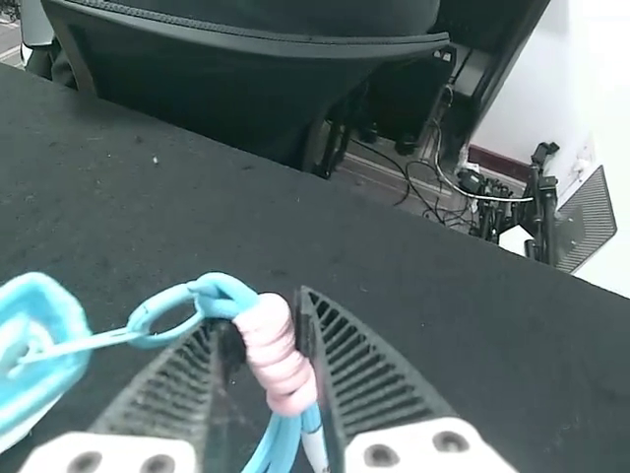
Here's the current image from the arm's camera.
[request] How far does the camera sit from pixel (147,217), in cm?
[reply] 34.3 cm
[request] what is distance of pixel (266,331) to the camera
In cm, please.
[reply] 11.9 cm
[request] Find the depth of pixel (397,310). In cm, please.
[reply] 33.2 cm
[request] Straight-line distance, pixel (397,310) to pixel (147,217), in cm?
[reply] 20.3 cm
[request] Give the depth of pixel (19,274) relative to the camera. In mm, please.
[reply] 299 mm
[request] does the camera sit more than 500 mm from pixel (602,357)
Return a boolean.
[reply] false
